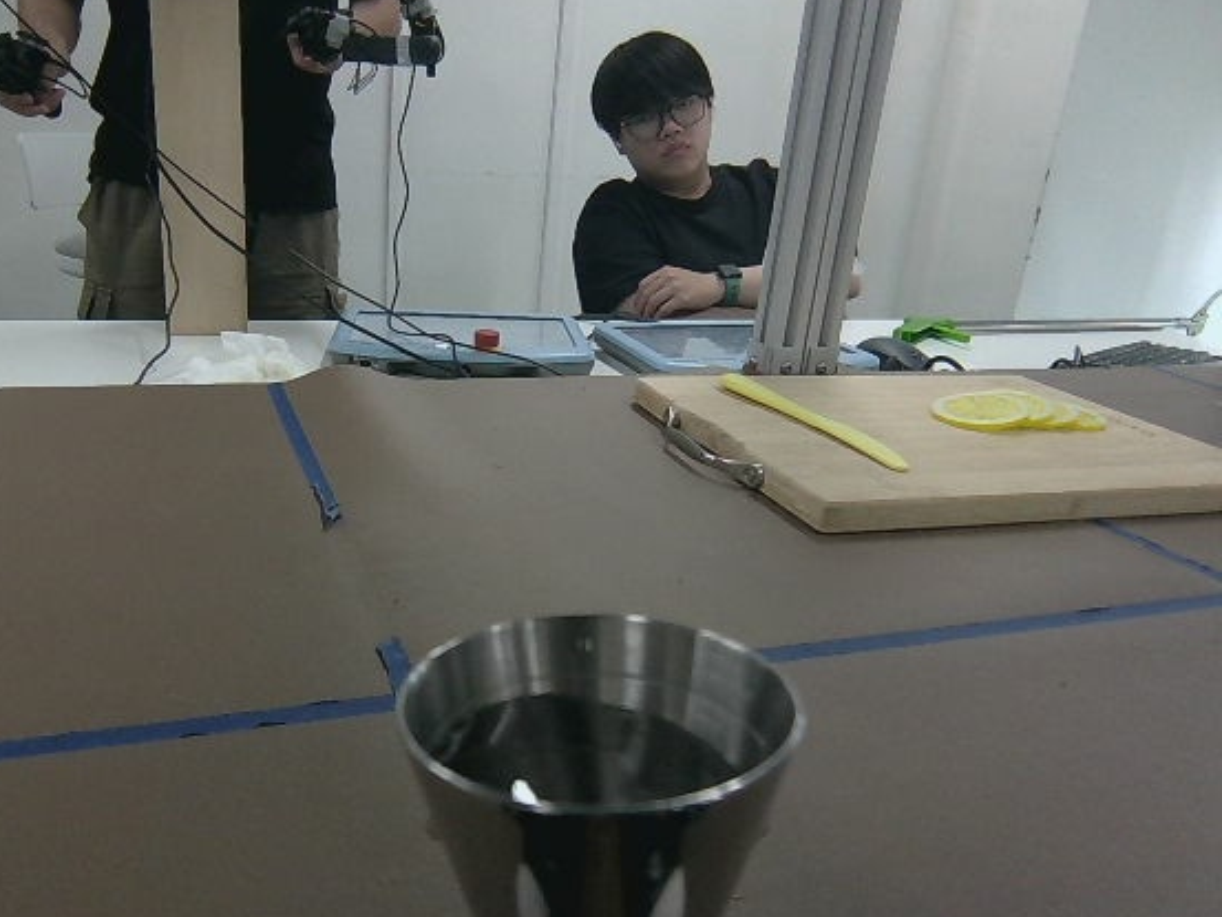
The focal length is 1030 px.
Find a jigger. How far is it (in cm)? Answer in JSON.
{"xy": [599, 756], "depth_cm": 17.3}
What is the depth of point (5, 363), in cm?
107.0
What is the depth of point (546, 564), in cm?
45.6
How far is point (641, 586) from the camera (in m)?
0.441
